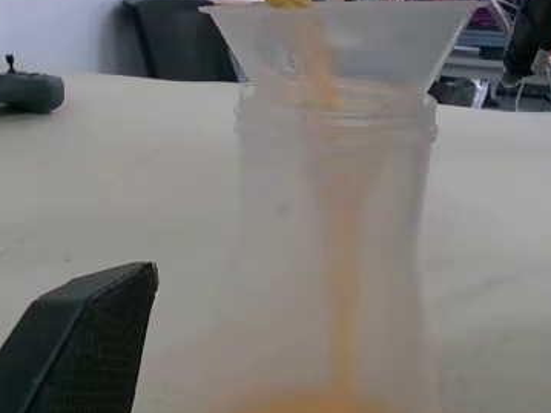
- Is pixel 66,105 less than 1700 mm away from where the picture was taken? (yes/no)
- Yes.
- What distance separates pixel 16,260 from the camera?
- 347 mm.
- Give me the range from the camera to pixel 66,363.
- 67 mm.
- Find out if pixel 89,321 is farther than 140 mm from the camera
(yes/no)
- No.
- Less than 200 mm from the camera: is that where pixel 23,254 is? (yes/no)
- No.
